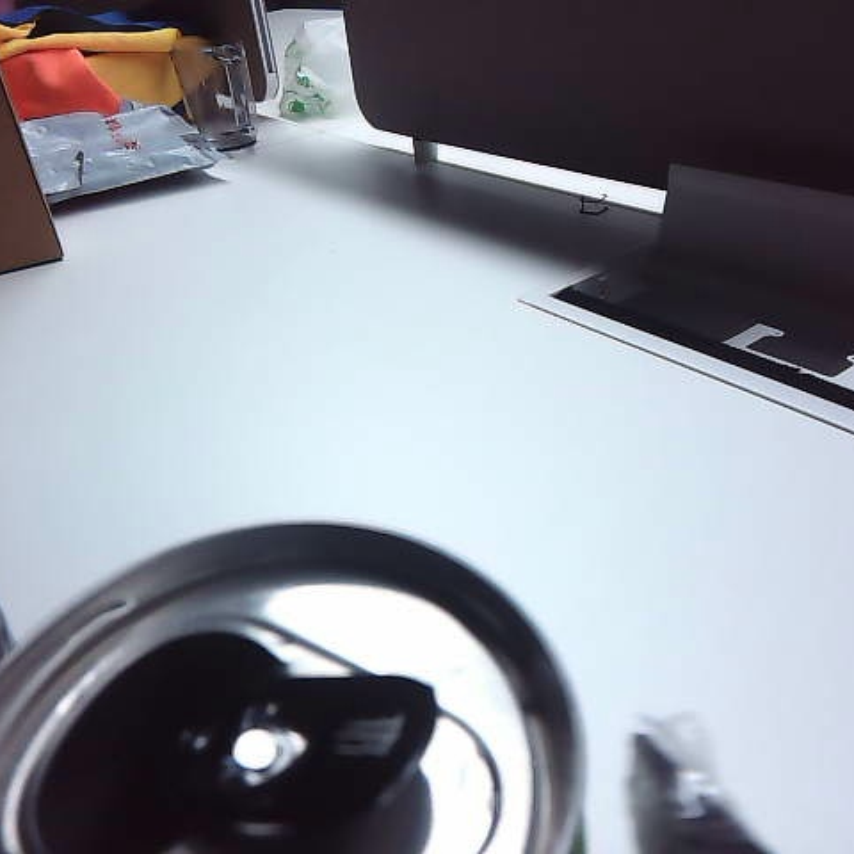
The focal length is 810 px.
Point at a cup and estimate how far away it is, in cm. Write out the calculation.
Position in the image: (214, 79)
Edges: (206, 46), (229, 147)
Span in pixels = sqrt((229 - 206)^2 + (147 - 46)^2) = 104 px
True span ≈ 10.5 cm
Depth = focal length * true span / span in pixels = 810 * 10.5 / 104 = 81.8 cm
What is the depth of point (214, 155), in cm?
78.1
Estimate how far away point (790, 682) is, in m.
0.232
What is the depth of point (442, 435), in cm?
36.1
